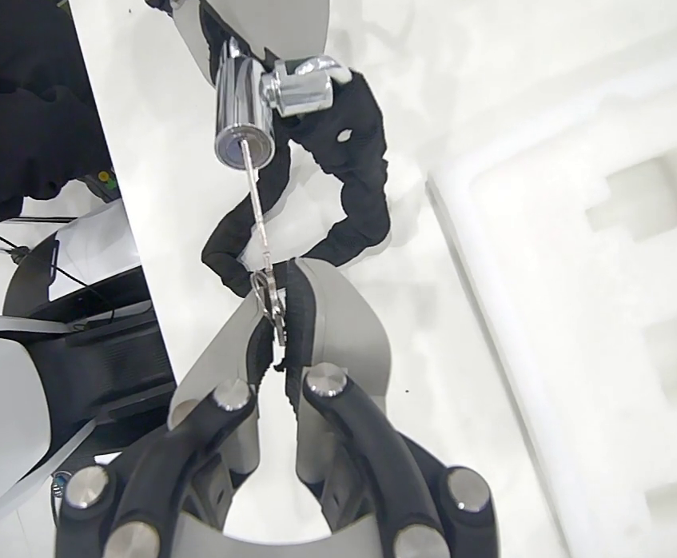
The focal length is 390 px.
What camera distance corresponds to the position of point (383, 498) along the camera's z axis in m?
0.065

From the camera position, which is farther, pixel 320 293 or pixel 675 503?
pixel 675 503

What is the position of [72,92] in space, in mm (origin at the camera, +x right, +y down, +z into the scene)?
(-400, -283, 526)

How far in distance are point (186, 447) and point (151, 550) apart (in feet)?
0.060

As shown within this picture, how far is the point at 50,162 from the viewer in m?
0.501

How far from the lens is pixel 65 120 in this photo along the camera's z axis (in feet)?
1.653

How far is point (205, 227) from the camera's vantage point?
0.332 m

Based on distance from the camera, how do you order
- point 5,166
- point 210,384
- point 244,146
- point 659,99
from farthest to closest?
point 5,166 → point 659,99 → point 244,146 → point 210,384

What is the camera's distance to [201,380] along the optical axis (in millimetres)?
86

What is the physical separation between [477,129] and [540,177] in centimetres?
6.3

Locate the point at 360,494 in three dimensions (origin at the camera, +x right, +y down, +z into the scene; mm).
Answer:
(4, 40, 71)

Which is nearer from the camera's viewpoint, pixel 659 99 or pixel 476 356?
pixel 659 99

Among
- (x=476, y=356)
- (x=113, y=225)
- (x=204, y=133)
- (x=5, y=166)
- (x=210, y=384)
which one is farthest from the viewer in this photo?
(x=113, y=225)

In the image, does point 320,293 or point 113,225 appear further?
point 113,225

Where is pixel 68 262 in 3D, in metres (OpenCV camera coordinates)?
(-0.501, -0.031, 0.647)

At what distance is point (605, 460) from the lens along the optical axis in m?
0.236

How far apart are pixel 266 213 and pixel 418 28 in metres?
0.175

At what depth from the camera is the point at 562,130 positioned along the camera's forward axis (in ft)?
0.753

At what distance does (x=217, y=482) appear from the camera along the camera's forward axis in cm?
7.4

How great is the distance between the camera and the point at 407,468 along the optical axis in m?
0.070

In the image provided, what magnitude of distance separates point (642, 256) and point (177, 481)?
26.4 centimetres

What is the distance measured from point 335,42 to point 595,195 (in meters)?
0.210

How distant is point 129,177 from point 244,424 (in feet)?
1.159
